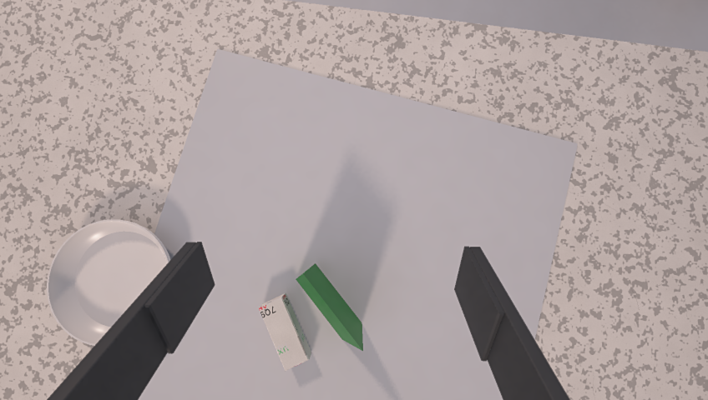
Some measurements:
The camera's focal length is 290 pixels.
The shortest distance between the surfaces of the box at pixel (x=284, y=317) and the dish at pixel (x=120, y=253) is 0.07 m.
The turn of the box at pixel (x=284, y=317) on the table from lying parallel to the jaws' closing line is 64°.
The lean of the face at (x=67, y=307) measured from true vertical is 41°.
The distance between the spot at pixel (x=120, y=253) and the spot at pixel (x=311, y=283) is 0.17 m.
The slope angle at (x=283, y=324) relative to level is 0°.
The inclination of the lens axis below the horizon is 85°.
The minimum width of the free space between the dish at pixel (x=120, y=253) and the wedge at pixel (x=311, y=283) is 0.09 m.
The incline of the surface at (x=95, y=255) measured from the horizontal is 0°.
